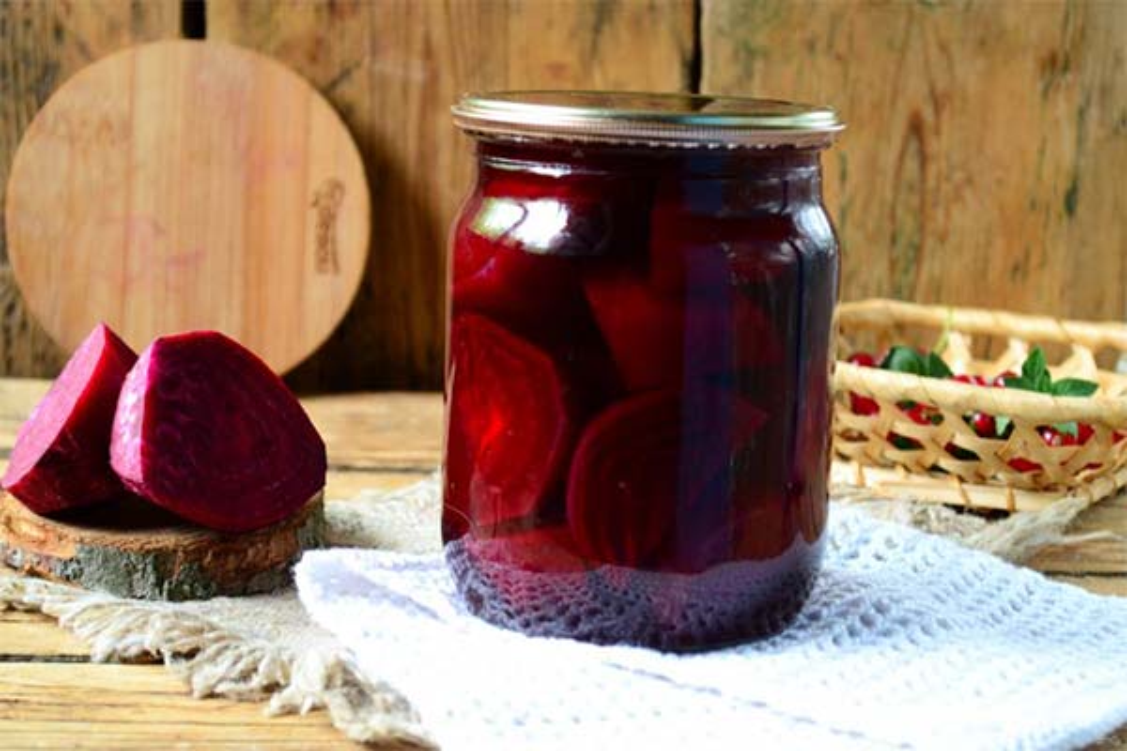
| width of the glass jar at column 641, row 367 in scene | 3.3 in. |
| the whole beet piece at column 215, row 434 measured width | 2.1 in. |
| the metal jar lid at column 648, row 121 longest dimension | 3.4 in. |
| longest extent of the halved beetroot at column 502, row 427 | 1.9 in. |
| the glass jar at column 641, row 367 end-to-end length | 4.8 in. |
